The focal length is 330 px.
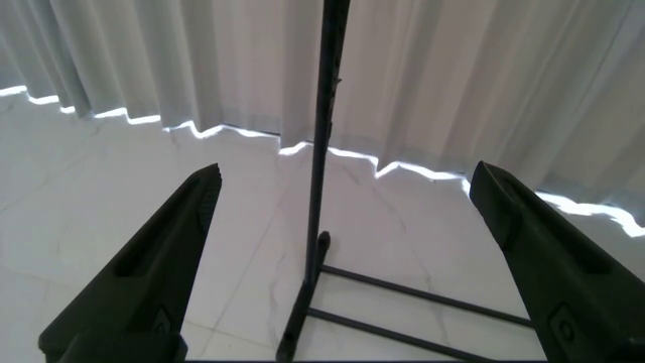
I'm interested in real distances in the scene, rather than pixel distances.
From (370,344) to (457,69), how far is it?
0.914 meters

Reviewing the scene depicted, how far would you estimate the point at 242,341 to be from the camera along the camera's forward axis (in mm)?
791

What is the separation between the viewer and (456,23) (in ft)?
3.414

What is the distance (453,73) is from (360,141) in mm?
439

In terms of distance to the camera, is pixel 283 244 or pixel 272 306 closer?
pixel 272 306

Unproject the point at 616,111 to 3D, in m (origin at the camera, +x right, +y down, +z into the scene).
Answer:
(0.969, -0.237, 1.068)

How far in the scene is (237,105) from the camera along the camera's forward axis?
1.435m

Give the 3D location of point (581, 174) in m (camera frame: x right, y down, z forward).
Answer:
(0.986, -0.032, 1.233)

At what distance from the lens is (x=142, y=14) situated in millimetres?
1219

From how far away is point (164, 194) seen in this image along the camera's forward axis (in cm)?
114.8

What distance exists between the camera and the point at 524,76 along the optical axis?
41.29 inches

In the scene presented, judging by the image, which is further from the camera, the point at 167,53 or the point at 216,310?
the point at 167,53

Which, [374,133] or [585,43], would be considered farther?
[374,133]

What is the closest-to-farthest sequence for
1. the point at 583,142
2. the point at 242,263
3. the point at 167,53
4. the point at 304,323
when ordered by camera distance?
the point at 304,323, the point at 242,263, the point at 583,142, the point at 167,53

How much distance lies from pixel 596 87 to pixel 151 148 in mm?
1583

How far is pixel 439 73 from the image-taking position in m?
1.142

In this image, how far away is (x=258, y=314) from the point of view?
848 millimetres

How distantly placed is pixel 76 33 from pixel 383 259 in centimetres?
149.6

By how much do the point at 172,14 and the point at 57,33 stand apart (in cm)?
53.7

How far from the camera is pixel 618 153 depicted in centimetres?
114.2

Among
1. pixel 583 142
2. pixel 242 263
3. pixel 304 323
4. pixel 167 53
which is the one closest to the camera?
pixel 304 323

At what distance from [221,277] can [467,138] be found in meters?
1.008

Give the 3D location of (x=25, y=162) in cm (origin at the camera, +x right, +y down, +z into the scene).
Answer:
(-111.0, -7.8, 121.7)
